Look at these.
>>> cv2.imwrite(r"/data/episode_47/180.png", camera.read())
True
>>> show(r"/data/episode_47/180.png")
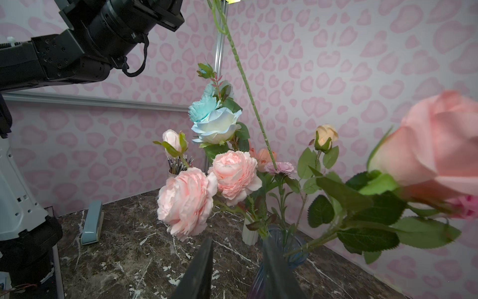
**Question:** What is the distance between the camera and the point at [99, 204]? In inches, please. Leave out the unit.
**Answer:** 23.7

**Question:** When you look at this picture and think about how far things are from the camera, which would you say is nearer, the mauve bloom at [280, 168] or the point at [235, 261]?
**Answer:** mauve bloom at [280, 168]

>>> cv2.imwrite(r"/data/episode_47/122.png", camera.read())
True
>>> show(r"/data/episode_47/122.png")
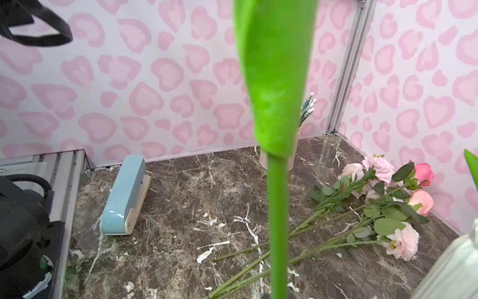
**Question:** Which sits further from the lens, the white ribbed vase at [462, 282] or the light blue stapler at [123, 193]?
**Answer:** light blue stapler

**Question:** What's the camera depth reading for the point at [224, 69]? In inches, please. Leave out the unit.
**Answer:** 25.9

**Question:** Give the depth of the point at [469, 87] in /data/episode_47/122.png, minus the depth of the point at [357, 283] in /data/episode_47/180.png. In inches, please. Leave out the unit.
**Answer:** -3.2

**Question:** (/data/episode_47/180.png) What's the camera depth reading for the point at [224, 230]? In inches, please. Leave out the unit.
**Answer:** 26.4

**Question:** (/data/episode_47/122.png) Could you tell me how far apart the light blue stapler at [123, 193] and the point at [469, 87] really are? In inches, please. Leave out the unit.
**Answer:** 27.7

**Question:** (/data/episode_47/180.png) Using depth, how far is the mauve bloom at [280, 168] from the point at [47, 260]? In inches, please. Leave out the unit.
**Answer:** 24.1

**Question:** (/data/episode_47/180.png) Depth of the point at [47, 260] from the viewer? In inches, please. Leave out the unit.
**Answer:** 16.3

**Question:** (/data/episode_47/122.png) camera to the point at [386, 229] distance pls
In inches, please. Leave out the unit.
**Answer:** 16.7

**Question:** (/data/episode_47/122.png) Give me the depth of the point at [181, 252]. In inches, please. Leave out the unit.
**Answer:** 16.7

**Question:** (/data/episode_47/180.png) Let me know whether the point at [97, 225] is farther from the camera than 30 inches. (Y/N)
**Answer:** N

